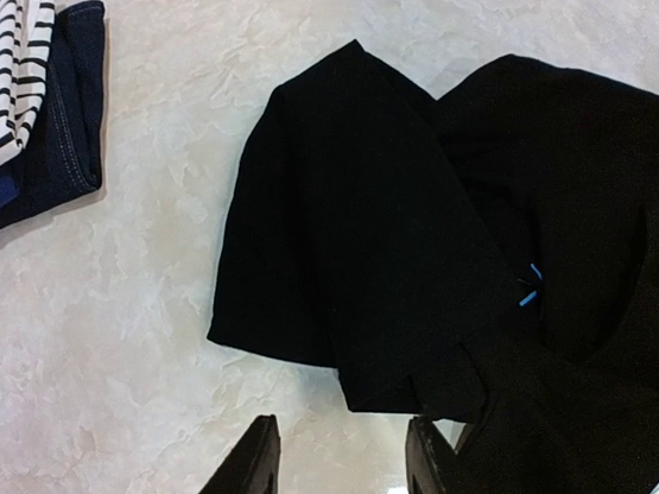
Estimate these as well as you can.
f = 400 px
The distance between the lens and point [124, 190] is 267 mm.
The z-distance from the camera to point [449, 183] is 232 mm.
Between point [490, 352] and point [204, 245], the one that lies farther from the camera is point [204, 245].
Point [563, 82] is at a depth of 253 mm.
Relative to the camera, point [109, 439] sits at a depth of 234 mm.
